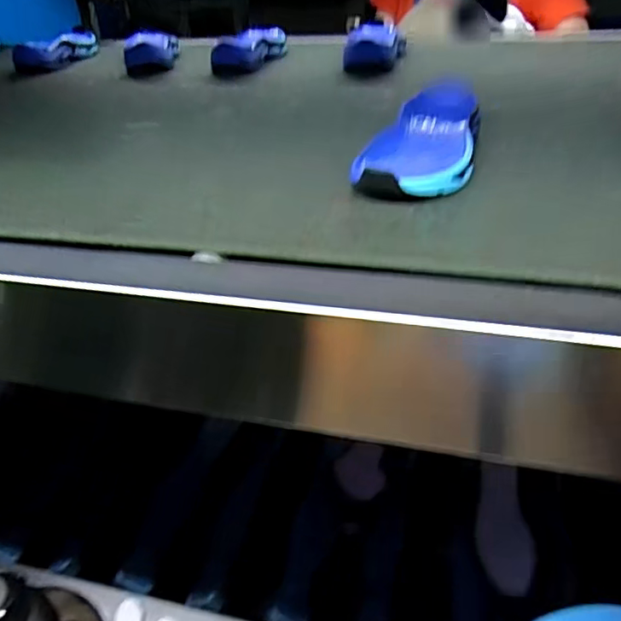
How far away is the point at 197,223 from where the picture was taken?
418mm

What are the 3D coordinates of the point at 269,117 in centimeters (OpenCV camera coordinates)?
(-4.5, -21.0, 60.7)

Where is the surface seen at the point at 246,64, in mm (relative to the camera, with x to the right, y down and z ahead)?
(-88, -340, 773)

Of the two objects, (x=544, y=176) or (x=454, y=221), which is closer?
(x=454, y=221)

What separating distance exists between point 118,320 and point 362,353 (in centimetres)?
30.2

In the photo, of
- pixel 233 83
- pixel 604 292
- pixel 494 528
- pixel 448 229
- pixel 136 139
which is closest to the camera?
pixel 604 292

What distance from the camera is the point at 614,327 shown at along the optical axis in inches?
11.02

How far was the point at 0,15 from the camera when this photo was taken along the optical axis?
1091 millimetres

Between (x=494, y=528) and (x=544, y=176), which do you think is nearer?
(x=544, y=176)

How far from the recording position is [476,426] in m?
0.671

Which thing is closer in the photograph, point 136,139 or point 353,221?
point 353,221

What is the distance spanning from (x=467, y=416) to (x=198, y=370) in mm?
328

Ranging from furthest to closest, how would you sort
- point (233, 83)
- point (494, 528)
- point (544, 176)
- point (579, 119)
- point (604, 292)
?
point (233, 83)
point (494, 528)
point (579, 119)
point (544, 176)
point (604, 292)

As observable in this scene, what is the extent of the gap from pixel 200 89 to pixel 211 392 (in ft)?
1.339

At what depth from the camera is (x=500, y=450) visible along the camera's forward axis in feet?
2.158

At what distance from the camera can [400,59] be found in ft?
2.534

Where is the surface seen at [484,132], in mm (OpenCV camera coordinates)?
(165, -168, 527)

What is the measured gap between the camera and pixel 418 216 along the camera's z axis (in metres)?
0.394

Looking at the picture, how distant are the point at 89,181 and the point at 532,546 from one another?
0.607m

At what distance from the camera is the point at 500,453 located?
65.6 cm

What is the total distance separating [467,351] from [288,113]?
1.155 ft

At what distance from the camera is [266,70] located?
0.785 m

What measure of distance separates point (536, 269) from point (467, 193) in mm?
115
